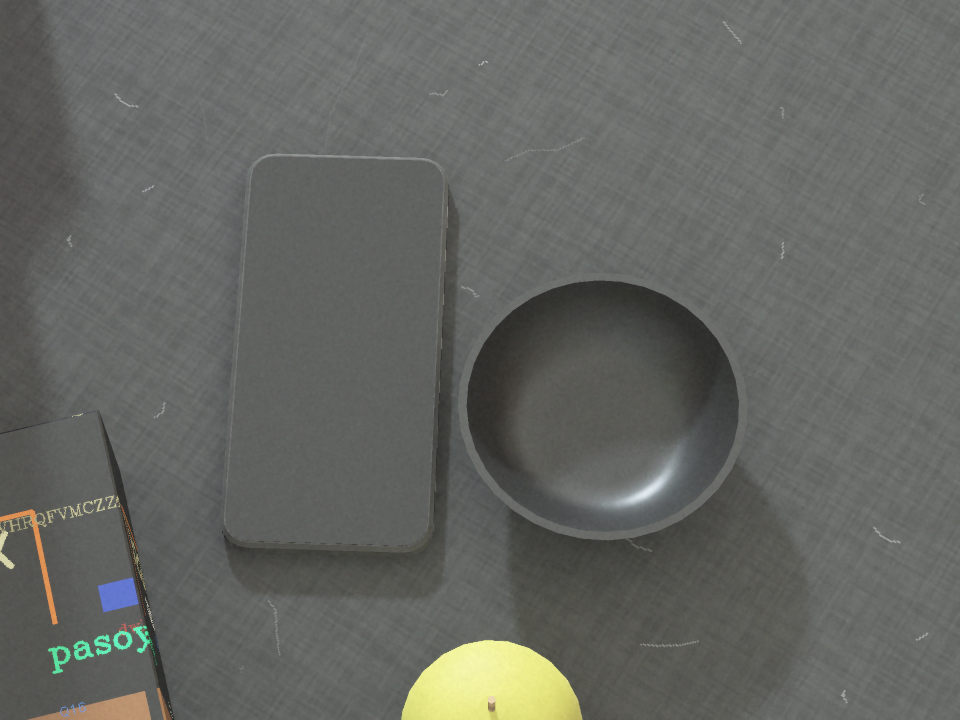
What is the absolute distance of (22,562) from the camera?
36.52 inches

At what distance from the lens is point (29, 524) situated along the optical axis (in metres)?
0.93

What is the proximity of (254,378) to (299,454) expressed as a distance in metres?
0.03

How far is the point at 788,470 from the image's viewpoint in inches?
39.47

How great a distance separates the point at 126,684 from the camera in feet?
2.99

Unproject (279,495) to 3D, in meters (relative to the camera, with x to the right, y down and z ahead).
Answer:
(-0.071, 0.048, 0.991)

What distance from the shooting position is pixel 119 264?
1.04m

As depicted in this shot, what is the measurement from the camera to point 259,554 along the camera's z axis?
99.1cm

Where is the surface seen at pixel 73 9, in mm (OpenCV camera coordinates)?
(-157, -136, 1080)

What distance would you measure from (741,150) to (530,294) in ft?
0.37

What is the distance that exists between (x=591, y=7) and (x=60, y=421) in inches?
10.88

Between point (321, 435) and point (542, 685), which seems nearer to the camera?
point (542, 685)

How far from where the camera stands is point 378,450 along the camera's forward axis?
998 mm

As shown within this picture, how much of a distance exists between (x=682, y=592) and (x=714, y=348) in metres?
0.09

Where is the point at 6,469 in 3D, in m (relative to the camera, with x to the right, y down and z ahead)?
(-0.159, 0.037, 0.941)

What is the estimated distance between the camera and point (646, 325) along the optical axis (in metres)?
1.01

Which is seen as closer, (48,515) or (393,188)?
(48,515)

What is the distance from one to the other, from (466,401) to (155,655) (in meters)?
0.14

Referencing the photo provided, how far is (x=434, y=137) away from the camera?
105.7 centimetres

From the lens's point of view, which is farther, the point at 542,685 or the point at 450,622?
the point at 450,622

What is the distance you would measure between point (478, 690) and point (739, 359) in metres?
0.18
